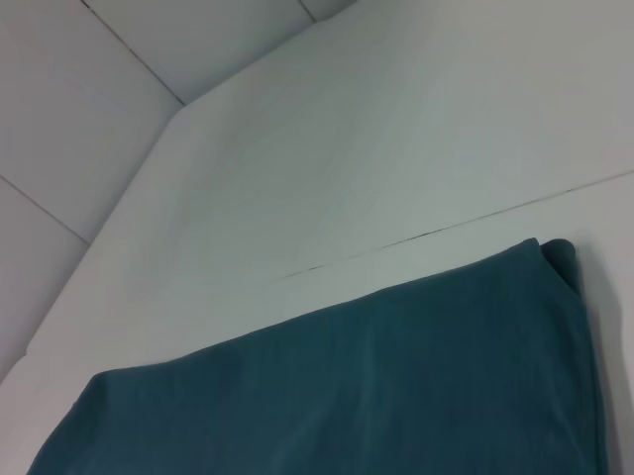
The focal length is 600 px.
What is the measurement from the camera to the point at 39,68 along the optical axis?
1.040 meters

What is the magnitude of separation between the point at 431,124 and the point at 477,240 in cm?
18.1

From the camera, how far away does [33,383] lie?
793 mm

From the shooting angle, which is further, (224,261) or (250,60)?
(250,60)

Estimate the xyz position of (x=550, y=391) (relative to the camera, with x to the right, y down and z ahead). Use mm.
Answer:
(116, 77, 308)

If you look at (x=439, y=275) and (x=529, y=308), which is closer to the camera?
(x=529, y=308)

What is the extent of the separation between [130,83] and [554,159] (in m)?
0.962

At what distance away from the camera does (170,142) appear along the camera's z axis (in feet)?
3.718

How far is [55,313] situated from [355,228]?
0.597m

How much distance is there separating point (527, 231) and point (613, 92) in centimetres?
12.9

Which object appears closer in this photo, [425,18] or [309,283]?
[309,283]

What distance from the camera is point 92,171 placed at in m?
1.085

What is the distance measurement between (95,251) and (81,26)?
0.439 m

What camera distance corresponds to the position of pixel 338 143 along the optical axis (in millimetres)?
662

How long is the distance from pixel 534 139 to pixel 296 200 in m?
0.265

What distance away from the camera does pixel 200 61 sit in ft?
3.824

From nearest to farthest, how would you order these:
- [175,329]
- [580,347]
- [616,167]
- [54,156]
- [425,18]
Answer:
[580,347] → [616,167] → [175,329] → [425,18] → [54,156]

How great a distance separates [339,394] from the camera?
40.2cm

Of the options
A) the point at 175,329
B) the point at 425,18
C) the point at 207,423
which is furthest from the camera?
the point at 425,18

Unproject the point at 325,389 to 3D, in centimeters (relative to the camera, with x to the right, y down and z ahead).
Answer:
(0.2, 10.3, 41.3)

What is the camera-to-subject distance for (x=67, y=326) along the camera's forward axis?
84.9 cm

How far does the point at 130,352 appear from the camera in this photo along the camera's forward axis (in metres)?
0.663

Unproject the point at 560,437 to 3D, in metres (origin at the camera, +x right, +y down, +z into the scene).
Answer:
(0.113, 0.095, 0.289)
